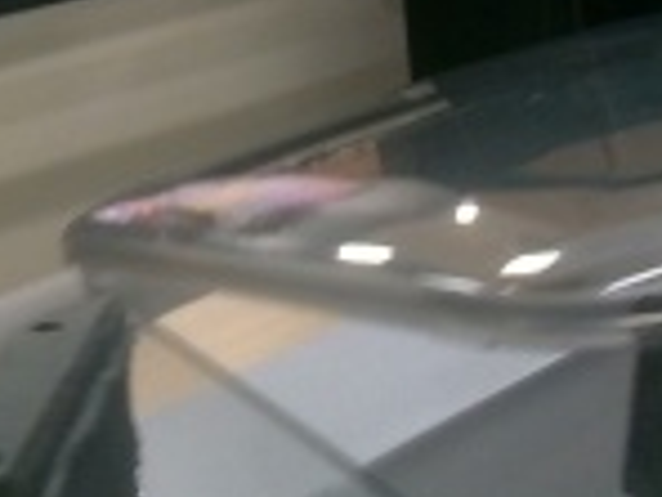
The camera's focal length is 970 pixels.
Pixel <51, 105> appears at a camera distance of 4.7 ft.
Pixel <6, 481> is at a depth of 0.2 ft.
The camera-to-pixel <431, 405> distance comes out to 1.0 ft.
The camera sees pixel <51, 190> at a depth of 4.8 ft.
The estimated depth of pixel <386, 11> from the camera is 5.9 ft.
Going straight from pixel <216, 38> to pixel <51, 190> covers 1.2 ft.
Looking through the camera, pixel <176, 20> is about 5.0 ft away.
